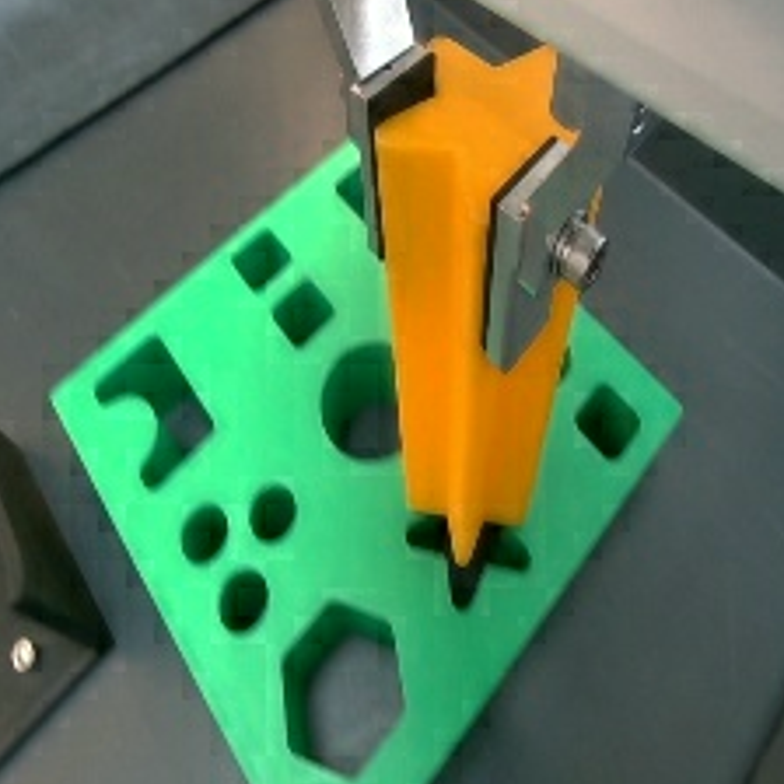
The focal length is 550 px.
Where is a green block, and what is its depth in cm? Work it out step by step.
Pixel: (281, 519)
Edges: (106, 343), (527, 640)
Span in pixels = √((527 − 106)² + (640 − 343)²) = 515 px
Physical span ≈ 24.4 cm
Depth = focal length × physical span ÷ span in pixels = 550 × 24.4 ÷ 515 = 26.1 cm
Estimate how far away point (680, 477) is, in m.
0.32
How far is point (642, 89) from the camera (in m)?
0.08
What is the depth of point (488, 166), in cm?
12.0
